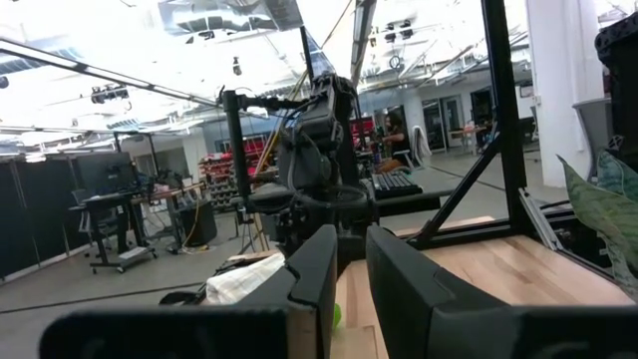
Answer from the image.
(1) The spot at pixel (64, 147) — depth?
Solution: The spot at pixel (64, 147) sits about 183.5 in away.
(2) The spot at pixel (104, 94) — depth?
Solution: The spot at pixel (104, 94) sits about 177.6 in away.
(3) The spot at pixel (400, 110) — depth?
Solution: The spot at pixel (400, 110) sits about 197.1 in away.
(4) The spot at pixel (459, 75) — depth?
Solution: The spot at pixel (459, 75) sits about 196.8 in away.
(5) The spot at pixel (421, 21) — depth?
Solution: The spot at pixel (421, 21) sits about 177.3 in away.
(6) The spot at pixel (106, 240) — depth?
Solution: The spot at pixel (106, 240) sits about 155.7 in away.
